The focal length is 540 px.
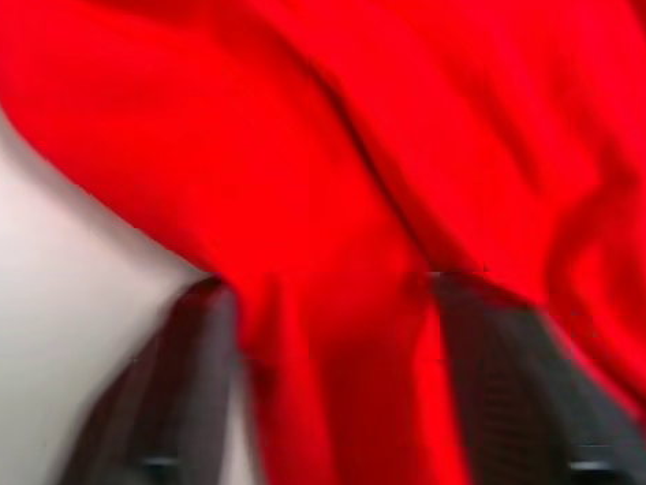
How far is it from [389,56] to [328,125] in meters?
0.020

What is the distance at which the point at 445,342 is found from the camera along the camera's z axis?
0.281 feet

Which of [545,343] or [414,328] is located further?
[414,328]

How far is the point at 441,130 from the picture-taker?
0.114 m

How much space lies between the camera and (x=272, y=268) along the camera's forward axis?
0.318 feet

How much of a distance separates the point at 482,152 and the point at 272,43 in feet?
0.164

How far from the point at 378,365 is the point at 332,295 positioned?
0.050ft

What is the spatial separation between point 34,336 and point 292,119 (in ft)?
0.196

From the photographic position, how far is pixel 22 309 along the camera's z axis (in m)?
0.088

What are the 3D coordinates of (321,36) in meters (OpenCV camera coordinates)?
(0.000, -0.040, 0.105)

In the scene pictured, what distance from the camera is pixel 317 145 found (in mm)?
105

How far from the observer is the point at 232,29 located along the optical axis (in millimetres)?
100

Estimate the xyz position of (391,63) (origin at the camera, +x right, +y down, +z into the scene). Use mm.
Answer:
(14, -37, 111)

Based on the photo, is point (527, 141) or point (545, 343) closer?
point (545, 343)

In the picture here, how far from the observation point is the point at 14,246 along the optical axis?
8.9cm

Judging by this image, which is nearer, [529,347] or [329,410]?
[529,347]

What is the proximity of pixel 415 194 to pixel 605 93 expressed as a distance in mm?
57

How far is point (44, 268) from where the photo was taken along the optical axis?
0.090 metres

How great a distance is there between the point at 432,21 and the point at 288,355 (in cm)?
7.6

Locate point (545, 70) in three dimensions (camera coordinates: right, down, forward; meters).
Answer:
(0.051, -0.040, 0.125)

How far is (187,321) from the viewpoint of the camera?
0.245ft
